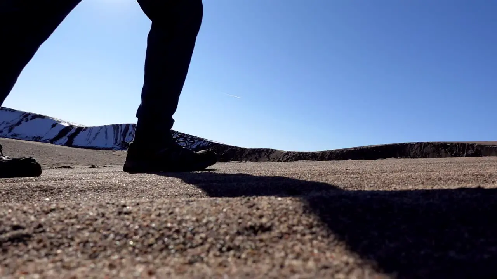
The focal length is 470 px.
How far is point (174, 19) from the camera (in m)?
1.450
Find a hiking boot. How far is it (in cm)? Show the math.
Location: (166, 159)
Endpoints: (125, 159), (216, 159)
Apparent span = 216 - 125 = 91 px
Actual span ≈ 28.9 cm
Distance from the camera = focal length * actual span / apparent span = 470 * 28.9 / 91 = 149.3 cm
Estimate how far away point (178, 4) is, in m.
1.439
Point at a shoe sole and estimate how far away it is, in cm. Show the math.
Location: (161, 169)
Endpoints: (122, 167), (216, 162)
Apparent span = sqrt((216 - 122)^2 + (167 - 162)^2) = 94 px
Actual span ≈ 29.6 cm
Distance from the camera = focal length * actual span / apparent span = 470 * 29.6 / 94 = 148.0 cm
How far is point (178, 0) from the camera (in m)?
1.437
